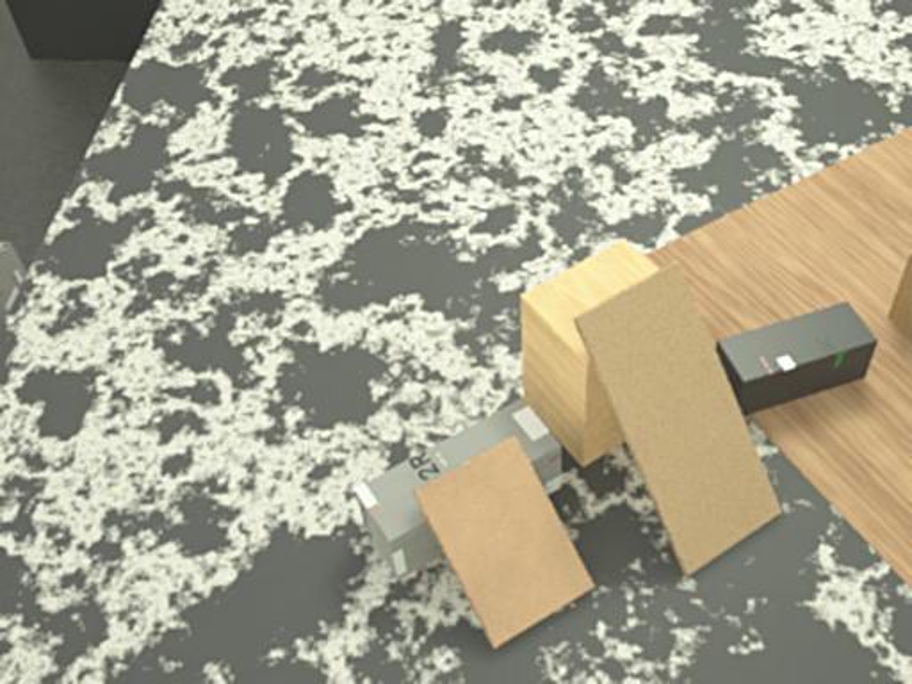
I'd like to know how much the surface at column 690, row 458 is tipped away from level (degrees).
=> 48
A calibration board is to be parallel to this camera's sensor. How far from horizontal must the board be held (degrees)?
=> 40
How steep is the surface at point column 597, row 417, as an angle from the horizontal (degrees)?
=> 90
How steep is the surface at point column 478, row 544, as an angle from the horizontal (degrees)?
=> 35
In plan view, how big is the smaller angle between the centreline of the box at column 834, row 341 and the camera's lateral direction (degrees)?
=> 18
